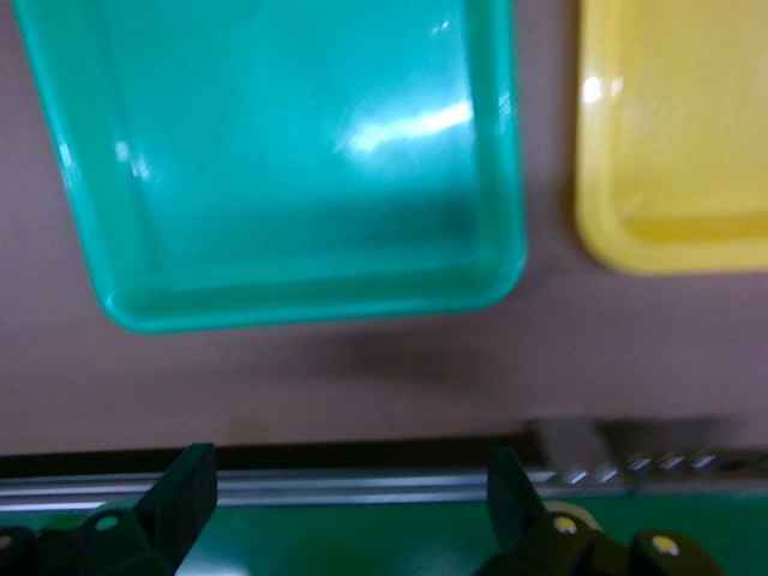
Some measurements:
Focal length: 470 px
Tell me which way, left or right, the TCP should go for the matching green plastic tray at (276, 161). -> I'm going with left.
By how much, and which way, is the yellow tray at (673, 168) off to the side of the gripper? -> About 16 centimetres to the right.
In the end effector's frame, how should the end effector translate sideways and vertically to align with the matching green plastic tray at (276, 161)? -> Move 5 centimetres to the left and 12 centimetres up.
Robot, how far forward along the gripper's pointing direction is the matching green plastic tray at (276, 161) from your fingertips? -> 12 centimetres forward.
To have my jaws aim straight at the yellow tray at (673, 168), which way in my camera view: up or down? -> Move up in the image.
